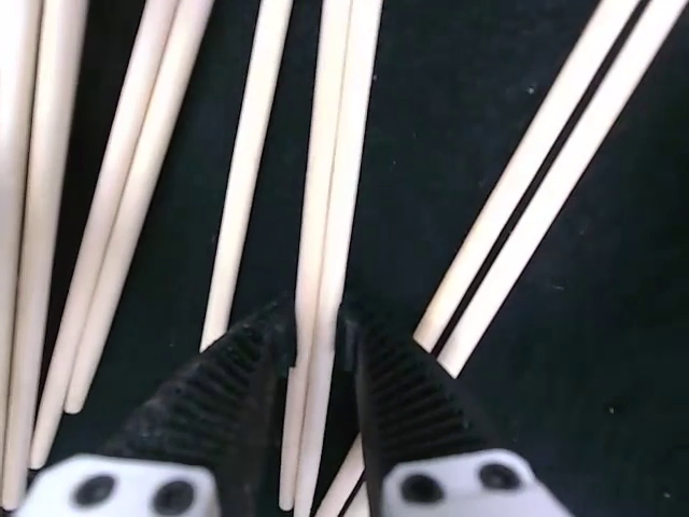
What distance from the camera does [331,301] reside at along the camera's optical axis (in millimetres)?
124

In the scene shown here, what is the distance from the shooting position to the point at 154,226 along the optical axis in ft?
0.404

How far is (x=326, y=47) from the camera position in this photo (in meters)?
0.104

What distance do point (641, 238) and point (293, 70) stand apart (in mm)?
88

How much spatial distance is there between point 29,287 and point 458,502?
0.115 meters

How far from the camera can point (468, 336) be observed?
126 millimetres

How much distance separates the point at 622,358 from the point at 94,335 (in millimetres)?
139

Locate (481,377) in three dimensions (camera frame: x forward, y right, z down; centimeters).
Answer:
(13.0, 3.8, 3.3)

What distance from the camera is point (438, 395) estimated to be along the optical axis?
0.096 metres

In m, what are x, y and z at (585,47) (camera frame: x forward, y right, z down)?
(0.100, 0.051, -0.042)

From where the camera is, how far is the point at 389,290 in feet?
0.408

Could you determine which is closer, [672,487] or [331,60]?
[331,60]

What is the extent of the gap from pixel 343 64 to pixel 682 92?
7.1cm

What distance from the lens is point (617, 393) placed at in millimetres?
129

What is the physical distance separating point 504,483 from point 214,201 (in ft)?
0.281

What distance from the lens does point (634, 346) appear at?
0.123m

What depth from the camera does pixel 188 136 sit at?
114mm

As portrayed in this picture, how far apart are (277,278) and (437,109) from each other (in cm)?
5.7

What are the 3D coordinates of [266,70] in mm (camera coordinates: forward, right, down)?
(106, -15, -40)

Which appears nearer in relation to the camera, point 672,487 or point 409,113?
point 409,113
